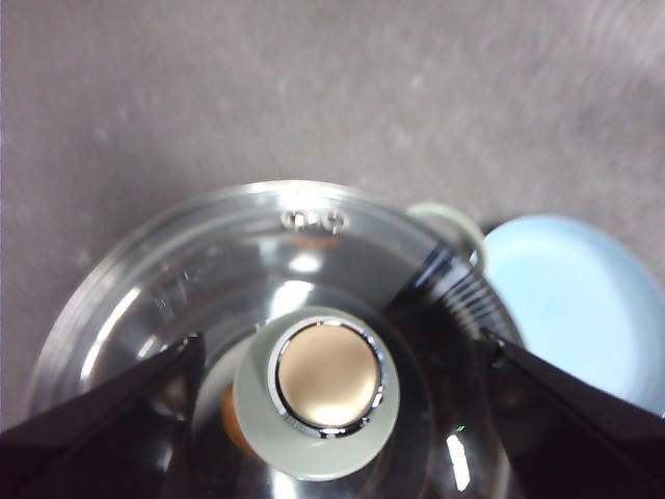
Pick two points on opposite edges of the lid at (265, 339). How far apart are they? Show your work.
Physical size ≈ 22.4 cm
Edge pixels: (49, 335), (469, 343)
Apparent size = √((469 - 49)² + (343 - 335)²) = 420 px
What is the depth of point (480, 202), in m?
0.47
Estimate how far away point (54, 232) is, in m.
0.39
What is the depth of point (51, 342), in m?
0.23
